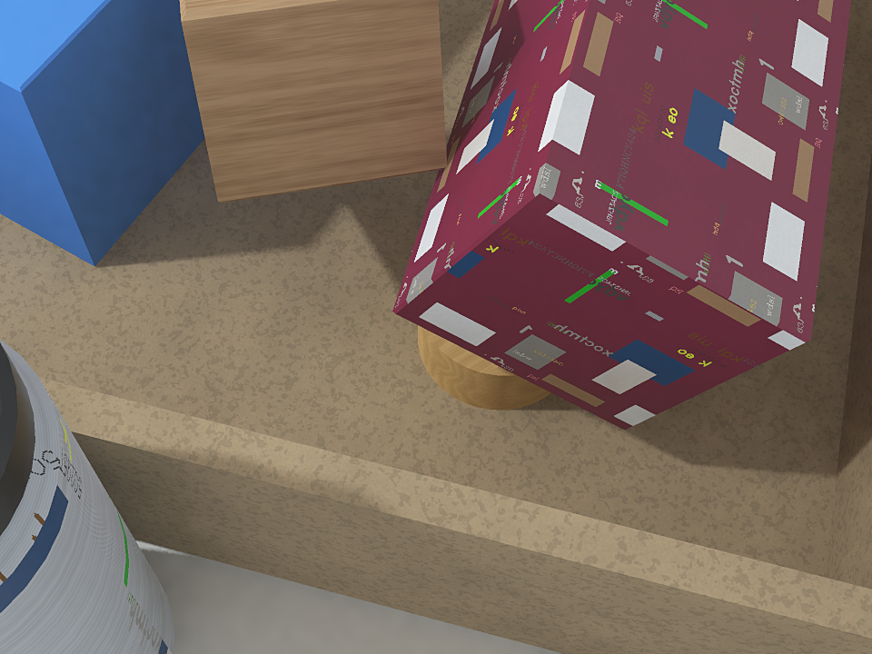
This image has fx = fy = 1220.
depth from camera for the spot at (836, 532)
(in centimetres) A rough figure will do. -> 34 centimeters
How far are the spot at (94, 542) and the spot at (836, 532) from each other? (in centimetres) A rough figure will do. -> 20 centimeters
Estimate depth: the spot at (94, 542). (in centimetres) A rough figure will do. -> 24 centimeters
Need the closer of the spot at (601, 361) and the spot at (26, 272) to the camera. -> The spot at (601, 361)
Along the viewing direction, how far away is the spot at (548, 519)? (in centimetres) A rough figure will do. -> 27 centimeters
